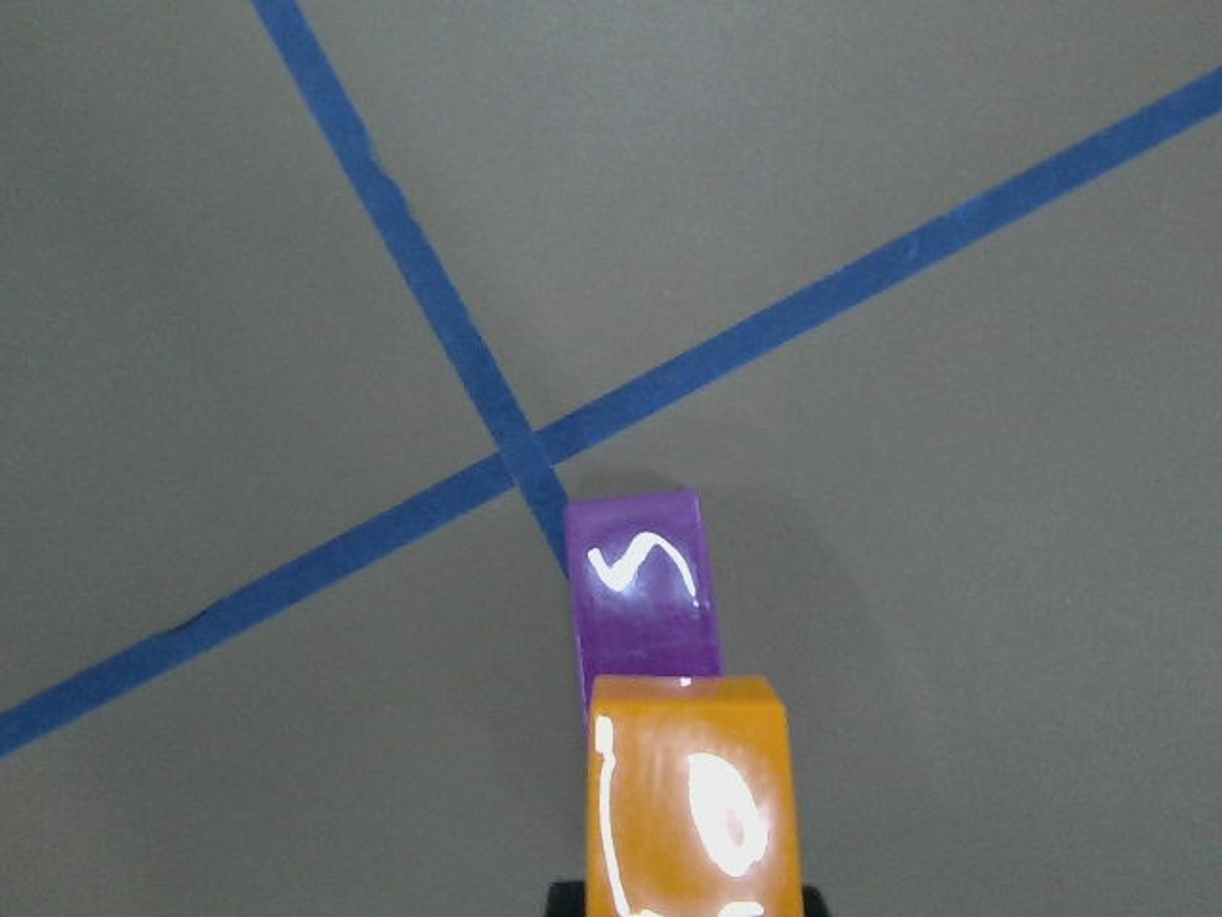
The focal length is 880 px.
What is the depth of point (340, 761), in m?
0.223
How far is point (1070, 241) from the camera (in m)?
0.219
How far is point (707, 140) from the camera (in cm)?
22.1
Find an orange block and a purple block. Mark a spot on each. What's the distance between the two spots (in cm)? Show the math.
Orange block: at (690, 812), depth ≈ 13.9 cm
Purple block: at (638, 549), depth ≈ 19.6 cm
Offset in the image plane ≈ 3.6 cm
Depth offset = 19.6 − 13.9 = 5.7 cm
Total distance = √(offset in the image plane² + depth offset²) = √(3.6² + 5.7²) = 6.7 cm
